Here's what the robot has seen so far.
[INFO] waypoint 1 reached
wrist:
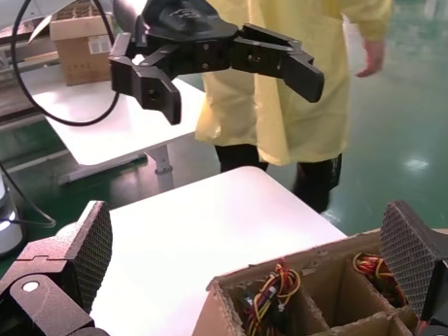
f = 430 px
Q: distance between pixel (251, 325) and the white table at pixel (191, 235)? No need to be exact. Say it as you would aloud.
Four hundred ninety-five millimetres.

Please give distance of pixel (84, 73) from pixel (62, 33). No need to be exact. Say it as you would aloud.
One hundred eighty-three millimetres.

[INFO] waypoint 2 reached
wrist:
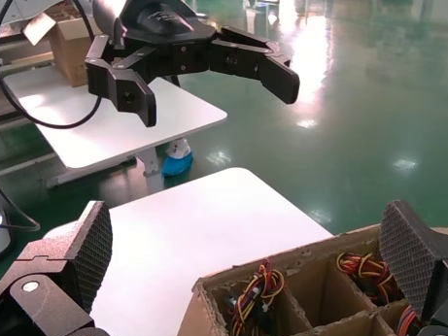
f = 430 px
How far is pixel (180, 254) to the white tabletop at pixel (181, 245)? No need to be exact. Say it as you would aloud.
Twenty-eight millimetres.

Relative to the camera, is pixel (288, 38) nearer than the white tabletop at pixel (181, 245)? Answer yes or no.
No.

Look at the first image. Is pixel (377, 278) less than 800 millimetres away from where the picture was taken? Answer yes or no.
Yes.

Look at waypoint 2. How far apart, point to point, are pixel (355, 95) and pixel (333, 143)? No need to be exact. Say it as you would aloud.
Seven hundred thirty-four millimetres.

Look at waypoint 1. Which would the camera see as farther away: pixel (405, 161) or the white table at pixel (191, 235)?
Pixel (405, 161).

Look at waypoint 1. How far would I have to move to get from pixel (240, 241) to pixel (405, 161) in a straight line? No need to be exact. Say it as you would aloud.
One thousand six hundred sixty-five millimetres.

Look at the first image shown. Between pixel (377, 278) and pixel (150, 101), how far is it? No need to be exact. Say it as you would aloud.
Three hundred forty-three millimetres.

